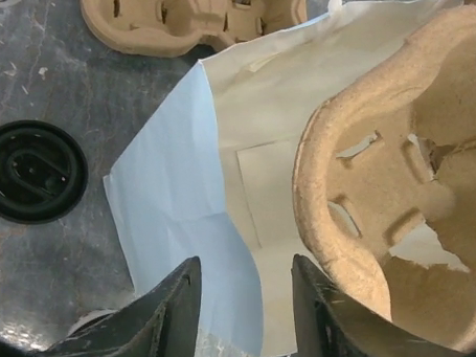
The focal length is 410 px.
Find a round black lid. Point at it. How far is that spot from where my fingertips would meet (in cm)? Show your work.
Where the fingertips would meet: pixel (245, 262), depth: about 14.9 cm
Round black lid: pixel (28, 170), depth: about 33.8 cm
Ahead = object depth - fingertip depth = 33.8 - 14.9 = 18.9 cm
Right of the fingertips: about -18.2 cm
Down from the fingertips: about -5.2 cm
Distance = sqrt(ahead^2 + right^2 + down^2) = sqrt(18.9^2 + (-18.2)^2 + (-5.2)^2) = 26.7 cm
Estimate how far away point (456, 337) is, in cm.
14.0
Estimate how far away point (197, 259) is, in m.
0.143
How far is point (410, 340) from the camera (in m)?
0.074
